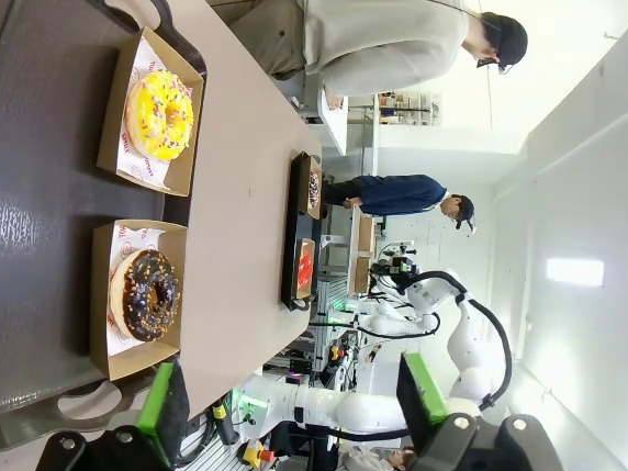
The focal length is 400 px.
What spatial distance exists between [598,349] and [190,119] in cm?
305.7

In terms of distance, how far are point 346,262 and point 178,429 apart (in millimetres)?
2960

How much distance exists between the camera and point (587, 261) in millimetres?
2666

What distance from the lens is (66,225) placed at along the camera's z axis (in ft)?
0.969

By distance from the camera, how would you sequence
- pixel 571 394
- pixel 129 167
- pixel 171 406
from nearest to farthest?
pixel 171 406
pixel 129 167
pixel 571 394

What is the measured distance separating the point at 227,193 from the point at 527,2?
4339mm

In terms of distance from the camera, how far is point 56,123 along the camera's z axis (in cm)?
27.2

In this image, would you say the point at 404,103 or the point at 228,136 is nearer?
the point at 228,136

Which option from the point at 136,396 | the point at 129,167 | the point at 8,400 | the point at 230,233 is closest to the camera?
the point at 8,400

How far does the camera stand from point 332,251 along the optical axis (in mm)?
3092

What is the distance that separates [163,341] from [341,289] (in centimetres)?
267.9

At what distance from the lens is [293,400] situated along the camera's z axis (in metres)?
1.061

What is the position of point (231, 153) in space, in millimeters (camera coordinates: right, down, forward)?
(-135, -135, 633)

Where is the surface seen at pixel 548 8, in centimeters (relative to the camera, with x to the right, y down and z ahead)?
(253.0, -242.3, 325.3)

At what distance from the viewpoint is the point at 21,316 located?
247 millimetres

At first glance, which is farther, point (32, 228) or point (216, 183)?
point (216, 183)

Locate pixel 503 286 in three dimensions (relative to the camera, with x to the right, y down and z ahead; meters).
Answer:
(2.376, 0.629, 4.592)

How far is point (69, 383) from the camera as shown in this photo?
29.6cm

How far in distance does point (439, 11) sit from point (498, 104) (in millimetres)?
3907

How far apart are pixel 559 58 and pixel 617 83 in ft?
5.887

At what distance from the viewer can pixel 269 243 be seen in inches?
33.68

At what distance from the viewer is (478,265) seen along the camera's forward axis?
4.888 metres

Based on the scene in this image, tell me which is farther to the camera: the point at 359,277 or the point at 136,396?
the point at 359,277
